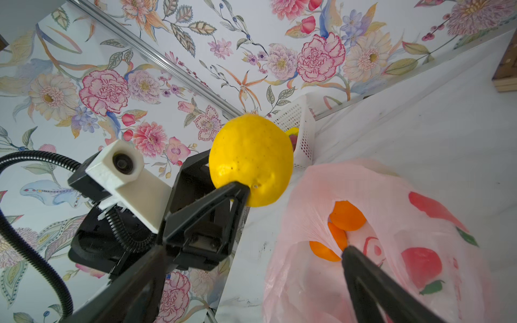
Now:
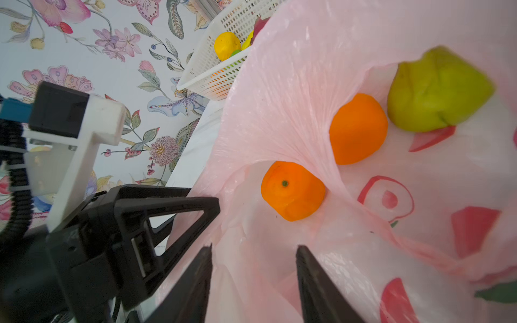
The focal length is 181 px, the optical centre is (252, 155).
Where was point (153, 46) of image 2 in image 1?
hidden
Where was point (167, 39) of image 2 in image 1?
hidden
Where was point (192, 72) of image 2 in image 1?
hidden
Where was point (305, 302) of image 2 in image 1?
on the gripper
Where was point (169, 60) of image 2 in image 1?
hidden
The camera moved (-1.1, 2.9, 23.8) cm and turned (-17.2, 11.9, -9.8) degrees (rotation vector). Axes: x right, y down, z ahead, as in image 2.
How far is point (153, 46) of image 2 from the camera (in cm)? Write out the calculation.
Same point in image 1: hidden, so can't triangulate
Estimated depth ≈ 51.9 cm
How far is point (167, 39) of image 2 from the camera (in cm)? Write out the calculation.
Same point in image 1: hidden, so can't triangulate
Estimated depth ≈ 53.8 cm
